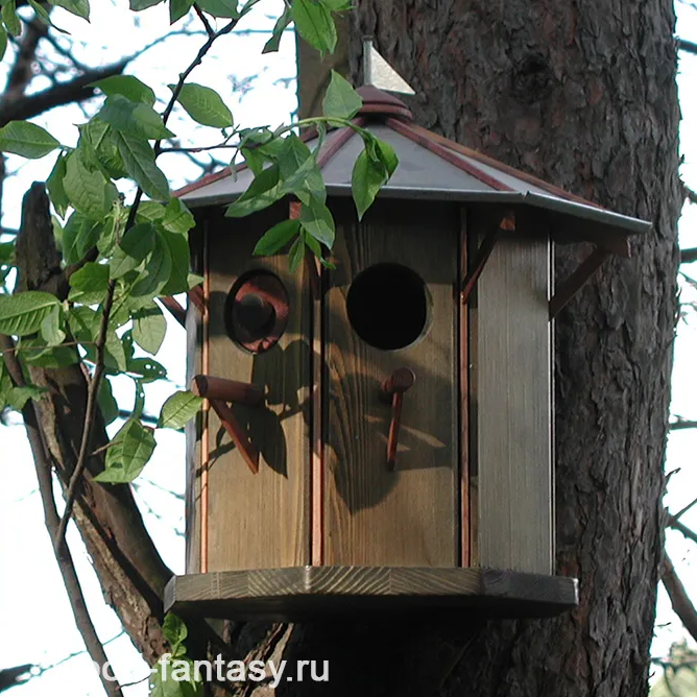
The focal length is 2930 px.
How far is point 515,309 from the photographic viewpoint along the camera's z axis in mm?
4847

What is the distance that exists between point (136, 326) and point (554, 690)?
1.26m

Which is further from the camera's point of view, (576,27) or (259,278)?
(576,27)

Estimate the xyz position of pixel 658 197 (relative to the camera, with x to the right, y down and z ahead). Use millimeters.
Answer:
(632, -307, 5952)

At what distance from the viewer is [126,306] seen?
174 inches

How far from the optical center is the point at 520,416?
4773 mm

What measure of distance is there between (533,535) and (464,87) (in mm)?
1444

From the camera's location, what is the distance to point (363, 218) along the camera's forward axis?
15.3 feet

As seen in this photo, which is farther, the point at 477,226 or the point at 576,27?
the point at 576,27

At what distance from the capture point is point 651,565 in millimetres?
5694

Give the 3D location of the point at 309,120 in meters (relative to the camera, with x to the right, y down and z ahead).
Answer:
(-0.05, -0.30, 3.88)

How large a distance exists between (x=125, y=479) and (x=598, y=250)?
0.92 metres

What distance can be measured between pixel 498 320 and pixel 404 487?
0.39m

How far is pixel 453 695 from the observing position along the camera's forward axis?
529 centimetres

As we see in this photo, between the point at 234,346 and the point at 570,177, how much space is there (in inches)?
48.5

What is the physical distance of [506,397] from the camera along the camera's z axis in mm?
4726

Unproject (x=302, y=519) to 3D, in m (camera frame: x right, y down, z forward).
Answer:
(-0.07, 0.26, 4.49)

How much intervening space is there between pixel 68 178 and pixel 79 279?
56 centimetres

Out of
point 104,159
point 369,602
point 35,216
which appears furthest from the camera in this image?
point 35,216

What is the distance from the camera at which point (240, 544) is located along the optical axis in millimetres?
4629

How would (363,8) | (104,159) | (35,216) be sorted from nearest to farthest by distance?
(104,159), (35,216), (363,8)

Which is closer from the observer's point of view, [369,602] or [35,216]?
[369,602]

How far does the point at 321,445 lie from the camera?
450 centimetres
